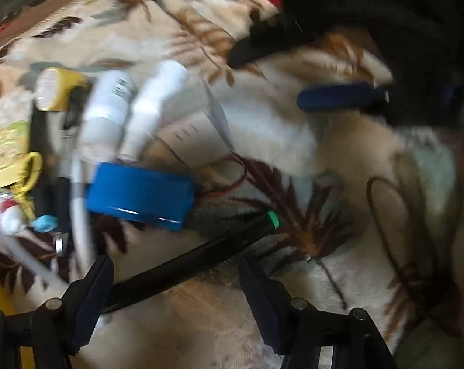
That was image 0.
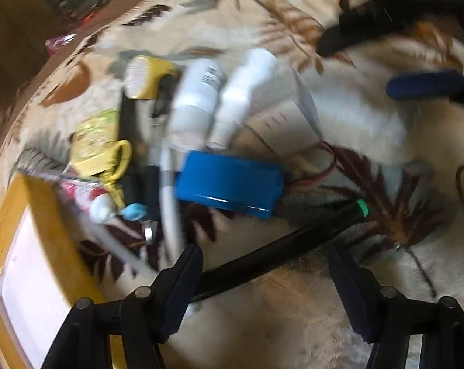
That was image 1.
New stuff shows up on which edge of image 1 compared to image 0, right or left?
Left
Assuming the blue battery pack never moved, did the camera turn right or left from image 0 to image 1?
Left
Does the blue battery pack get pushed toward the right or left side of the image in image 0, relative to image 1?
Left
